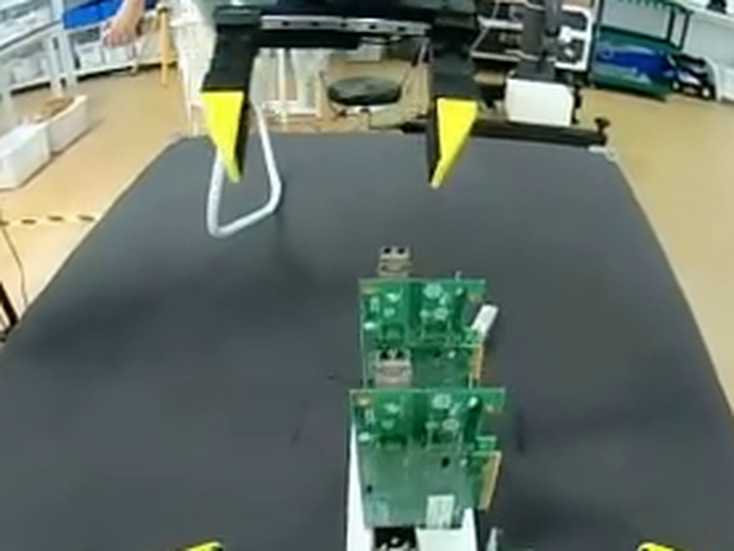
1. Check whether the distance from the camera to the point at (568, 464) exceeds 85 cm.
no
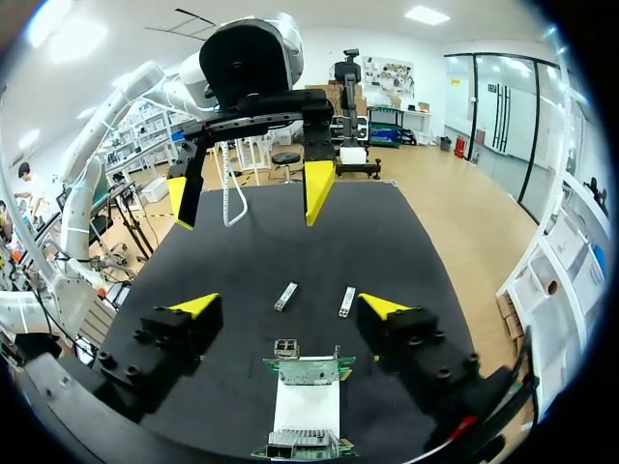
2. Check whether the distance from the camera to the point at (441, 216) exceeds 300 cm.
no
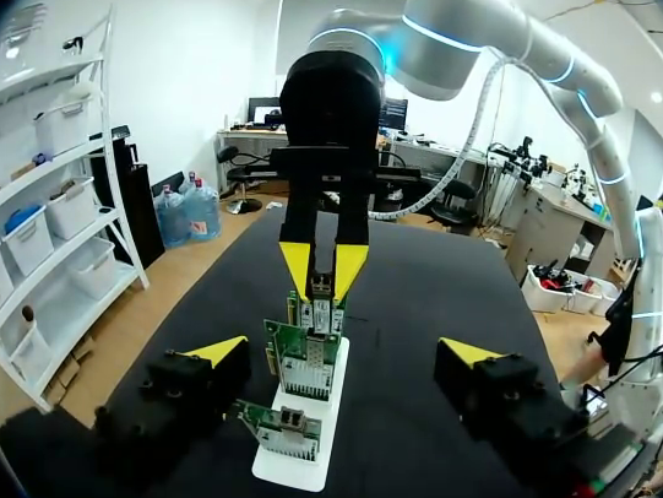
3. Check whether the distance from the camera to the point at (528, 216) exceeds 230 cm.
no
